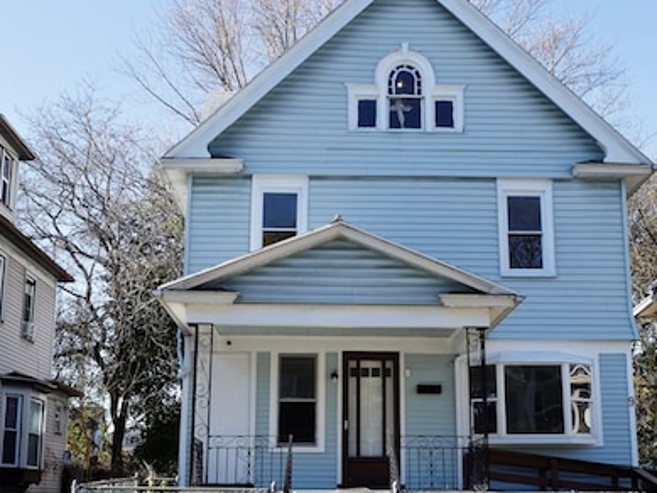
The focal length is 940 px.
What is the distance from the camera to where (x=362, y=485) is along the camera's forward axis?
14.9m

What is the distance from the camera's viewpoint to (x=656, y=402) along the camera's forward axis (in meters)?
32.7

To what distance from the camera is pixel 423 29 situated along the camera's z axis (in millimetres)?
16955

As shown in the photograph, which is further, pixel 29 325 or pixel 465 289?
pixel 29 325

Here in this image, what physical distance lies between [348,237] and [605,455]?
5.75m

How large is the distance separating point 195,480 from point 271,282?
9.78 feet

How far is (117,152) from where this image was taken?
92.3 feet

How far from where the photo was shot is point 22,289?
22.8 metres

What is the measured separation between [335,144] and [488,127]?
2718 millimetres

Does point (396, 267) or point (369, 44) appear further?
point (369, 44)

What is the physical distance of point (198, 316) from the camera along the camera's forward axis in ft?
43.0

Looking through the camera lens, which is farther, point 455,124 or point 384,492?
point 455,124

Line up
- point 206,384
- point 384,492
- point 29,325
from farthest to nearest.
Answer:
point 29,325, point 206,384, point 384,492

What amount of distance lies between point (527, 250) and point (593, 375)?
2.38 meters

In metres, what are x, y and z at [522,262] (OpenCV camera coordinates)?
(3.33, 0.28, 16.09)

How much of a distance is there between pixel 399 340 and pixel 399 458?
188 cm

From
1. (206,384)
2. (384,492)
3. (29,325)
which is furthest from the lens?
(29,325)

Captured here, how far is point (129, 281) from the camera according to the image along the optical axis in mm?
26762

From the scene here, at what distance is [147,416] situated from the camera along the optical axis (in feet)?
98.1

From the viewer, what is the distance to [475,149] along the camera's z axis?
54.0 feet

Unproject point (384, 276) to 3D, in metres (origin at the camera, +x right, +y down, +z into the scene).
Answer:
(0.81, 0.43, 13.66)

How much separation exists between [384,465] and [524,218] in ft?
16.0

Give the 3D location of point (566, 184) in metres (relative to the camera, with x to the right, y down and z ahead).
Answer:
(4.14, -1.07, 16.32)
